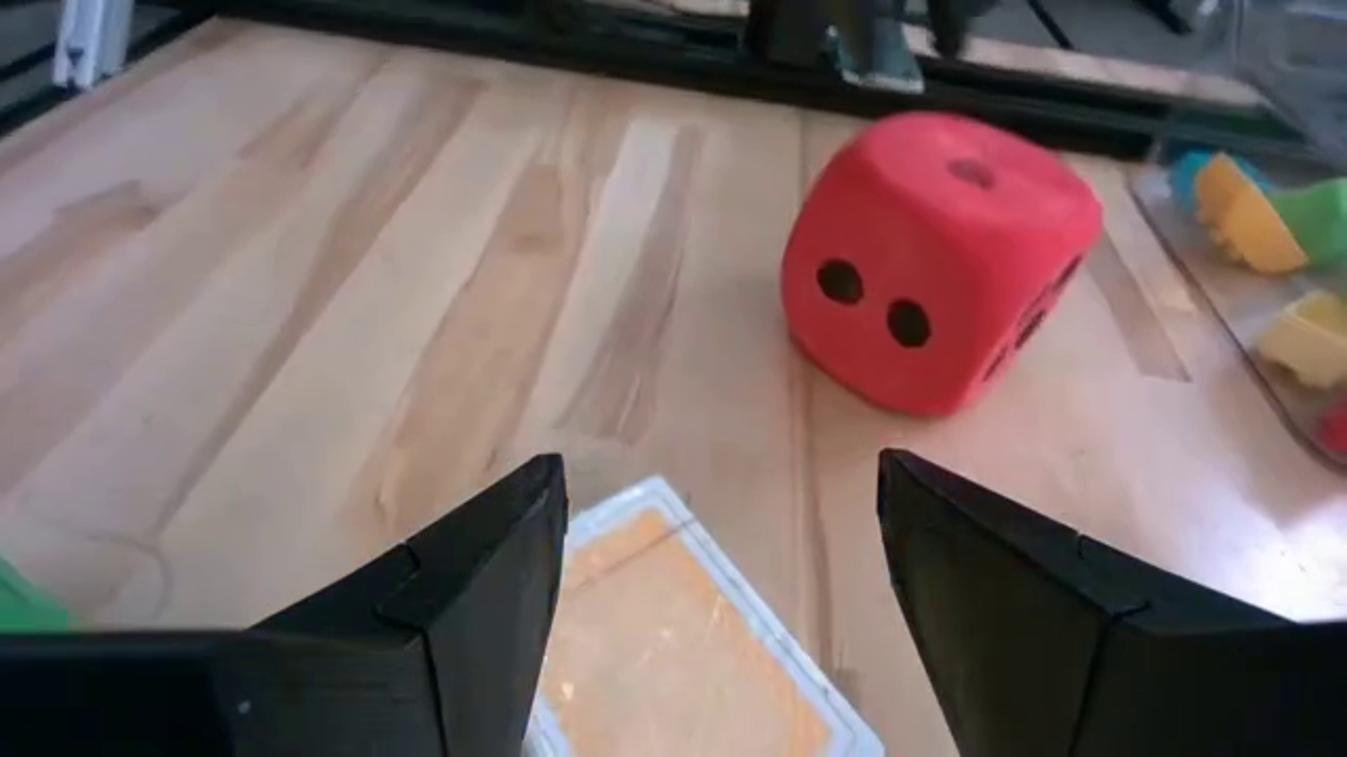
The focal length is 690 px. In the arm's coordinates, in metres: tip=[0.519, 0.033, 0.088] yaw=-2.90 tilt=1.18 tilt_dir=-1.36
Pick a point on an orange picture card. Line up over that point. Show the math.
Orange picture card: pixel (655, 652)
Going straight down, the gripper lands at: (694, 684)
Error right in the picture ≈ -0.009 m
Error up in the picture ≈ 0.007 m
Picture right, in the arm's axes = (cos(yaw), sin(yaw)) = (cos(-2.90), sin(-2.90)) = (-0.971, -0.239)
Picture up, in the arm's axes = (-sin(yaw), cos(yaw)) = (0.239, -0.971)
Move = error right · picture right + error up · picture up = -0.009 · (-0.971, -0.239) + 0.007 · (0.239, -0.971) = (0.010, -0.005) m
New position = tip + move = (0.519, 0.033) + (0.010, -0.005) = (0.529, 0.028) m
Distance to move = √(0.010² + (-0.005)²) = 0.011 m
Already lined up (within 0.02 m)? 0.011 < 0.02, so yes
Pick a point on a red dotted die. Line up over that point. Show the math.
Red dotted die: pixel (937, 253)
Going straight down, the gripper lands at: (694, 684)
Error right in the picture ≈ 0.072 m
Error up in the picture ≈ 0.108 m
Picture right, in the arm's axes = (cos(yaw), sin(yaw)) = (cos(-2.90), sin(-2.90)) = (-0.971, -0.239)
Picture up, in the arm's axes = (-sin(yaw), cos(yaw)) = (0.239, -0.971)
Move = error right · picture right + error up · picture up = 0.072 · (-0.971, -0.239) + 0.108 · (0.239, -0.971) = (-0.044, -0.122) m
New position = tip + move = (0.519, 0.033) + (-0.044, -0.122) = (0.475, -0.089) m
Distance to move = √((-0.044)² + (-0.122)²) = 0.130 m
Already lined up (within 0.02 m)? 0.130 ≥ 0.02, so no
